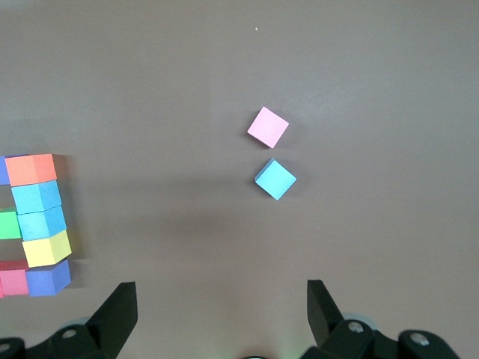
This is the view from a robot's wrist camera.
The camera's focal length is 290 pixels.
- Ignore everything else; how wide is the yellow block seen at (49, 250) (centimetres)? No need to be exact. Format: JSON
- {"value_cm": 6}
- Before the grasp: does the pink block seen at (268, 126) fit within a 2.7 centimetres grip aperture? Format: JSON
- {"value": false}
- Would the orange block seen at (35, 168) go between two walls 10 centimetres apart? Format: JSON
- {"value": true}
